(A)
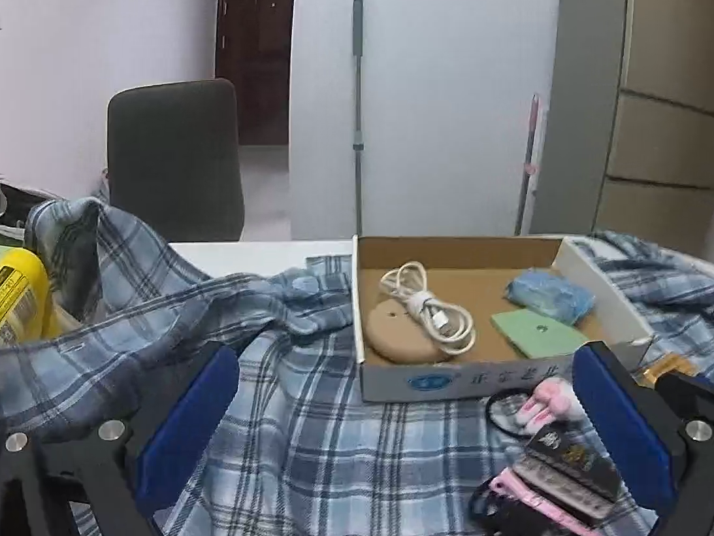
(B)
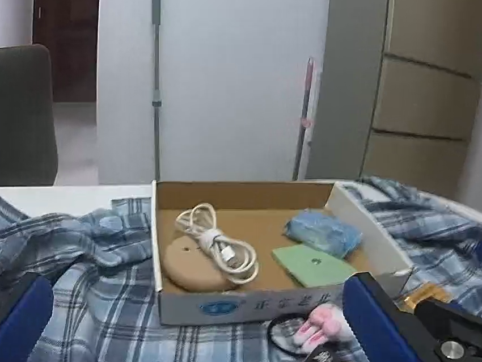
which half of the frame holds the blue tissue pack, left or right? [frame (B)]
Right.

